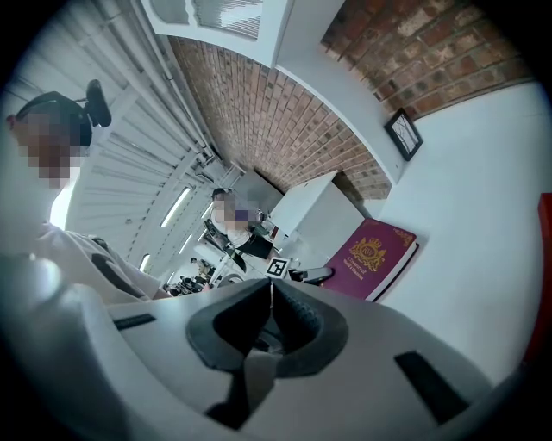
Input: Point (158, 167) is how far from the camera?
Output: 188.4 centimeters
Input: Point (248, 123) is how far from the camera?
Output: 111.3 centimeters
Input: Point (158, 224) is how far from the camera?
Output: 272.7 centimeters
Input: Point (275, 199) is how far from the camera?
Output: 242.4 centimeters
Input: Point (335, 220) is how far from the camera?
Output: 94.3 centimeters
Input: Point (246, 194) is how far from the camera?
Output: 233.8 centimeters
